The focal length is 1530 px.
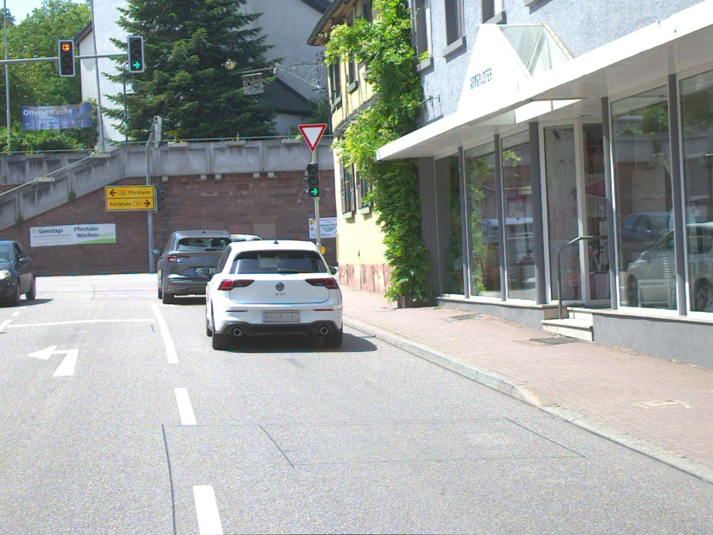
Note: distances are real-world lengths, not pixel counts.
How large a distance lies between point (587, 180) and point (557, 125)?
2.94ft

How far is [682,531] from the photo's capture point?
8.03 meters

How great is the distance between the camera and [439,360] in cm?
1843

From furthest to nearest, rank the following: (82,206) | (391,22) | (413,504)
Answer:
(82,206) > (391,22) > (413,504)

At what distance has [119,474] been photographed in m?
9.87

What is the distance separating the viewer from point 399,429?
1208cm

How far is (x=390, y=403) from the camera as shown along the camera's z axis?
1400 centimetres

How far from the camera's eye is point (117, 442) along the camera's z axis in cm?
1141

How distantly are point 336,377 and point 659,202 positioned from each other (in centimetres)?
424

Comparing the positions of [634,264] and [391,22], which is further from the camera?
[391,22]

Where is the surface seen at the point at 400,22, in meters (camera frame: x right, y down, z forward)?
(0.76, -4.26, 26.66)

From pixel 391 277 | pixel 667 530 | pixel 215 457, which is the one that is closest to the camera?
pixel 667 530

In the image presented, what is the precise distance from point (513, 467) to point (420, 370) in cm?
712

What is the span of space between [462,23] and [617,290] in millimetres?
6000

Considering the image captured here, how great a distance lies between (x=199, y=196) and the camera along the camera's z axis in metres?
63.8

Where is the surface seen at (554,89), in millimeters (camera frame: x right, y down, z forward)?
(2116, -1895, 16394)

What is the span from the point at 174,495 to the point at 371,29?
24393 mm

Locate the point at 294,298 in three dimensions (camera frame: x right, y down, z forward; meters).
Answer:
(-0.80, 0.39, 19.66)

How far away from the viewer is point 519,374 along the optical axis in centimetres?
1530

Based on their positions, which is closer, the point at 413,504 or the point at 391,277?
the point at 413,504

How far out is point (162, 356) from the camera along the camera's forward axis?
63.0 ft

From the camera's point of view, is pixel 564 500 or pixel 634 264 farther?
pixel 634 264

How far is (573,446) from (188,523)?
374cm
